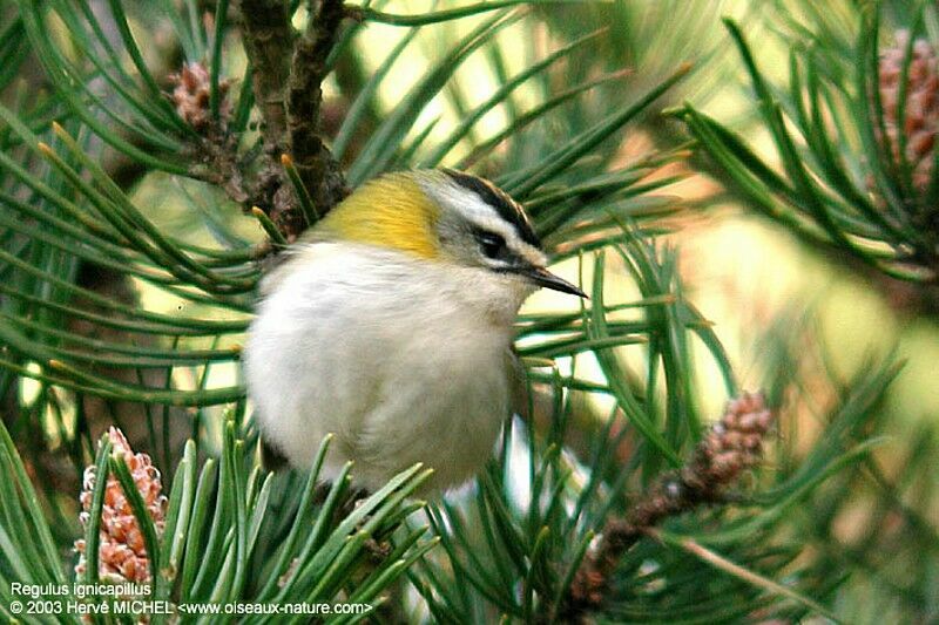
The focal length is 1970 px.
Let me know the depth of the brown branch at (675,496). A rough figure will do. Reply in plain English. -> Approximately 29 cm.
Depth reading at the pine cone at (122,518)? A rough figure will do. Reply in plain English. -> It's roughly 29 cm from the lens.
